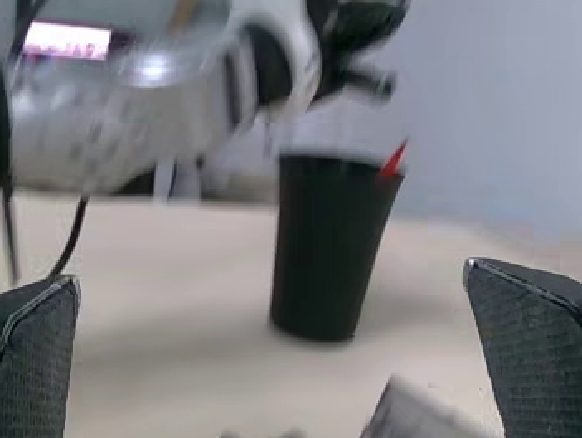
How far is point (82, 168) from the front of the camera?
0.991 ft

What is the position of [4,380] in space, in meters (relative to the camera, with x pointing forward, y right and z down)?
(0.065, -0.030, 0.017)

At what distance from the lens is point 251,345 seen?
413 millimetres

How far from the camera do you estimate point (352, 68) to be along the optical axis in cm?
41.7

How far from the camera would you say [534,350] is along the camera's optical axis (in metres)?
0.085

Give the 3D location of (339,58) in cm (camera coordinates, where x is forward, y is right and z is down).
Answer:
(40.0, 2.8, -9.5)

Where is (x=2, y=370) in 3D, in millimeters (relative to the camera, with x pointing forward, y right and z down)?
(65, -30, 16)

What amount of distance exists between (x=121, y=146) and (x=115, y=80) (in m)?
0.031

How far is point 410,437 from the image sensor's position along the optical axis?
0.967ft

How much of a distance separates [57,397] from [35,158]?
22.8cm

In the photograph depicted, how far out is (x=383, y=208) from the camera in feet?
1.363

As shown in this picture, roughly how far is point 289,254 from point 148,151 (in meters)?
0.135

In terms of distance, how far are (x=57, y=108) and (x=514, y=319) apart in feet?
0.816

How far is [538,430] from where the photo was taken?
8.4cm

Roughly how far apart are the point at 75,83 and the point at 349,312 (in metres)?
0.231

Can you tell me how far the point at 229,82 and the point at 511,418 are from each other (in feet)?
0.872

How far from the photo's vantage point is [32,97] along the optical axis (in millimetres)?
285

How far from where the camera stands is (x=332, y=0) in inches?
14.86
